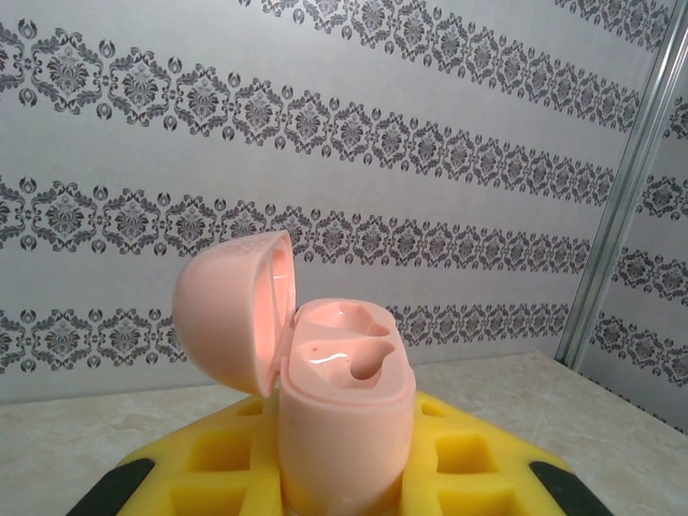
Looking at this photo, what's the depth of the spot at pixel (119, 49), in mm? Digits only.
394

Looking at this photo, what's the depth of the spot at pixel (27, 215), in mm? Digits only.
399

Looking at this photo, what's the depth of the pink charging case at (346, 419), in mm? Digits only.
55

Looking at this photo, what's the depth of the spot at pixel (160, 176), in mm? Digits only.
442

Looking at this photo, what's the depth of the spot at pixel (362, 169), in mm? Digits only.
546

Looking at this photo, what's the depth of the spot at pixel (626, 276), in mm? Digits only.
786

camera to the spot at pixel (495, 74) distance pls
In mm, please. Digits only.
594

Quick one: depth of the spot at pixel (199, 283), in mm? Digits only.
62

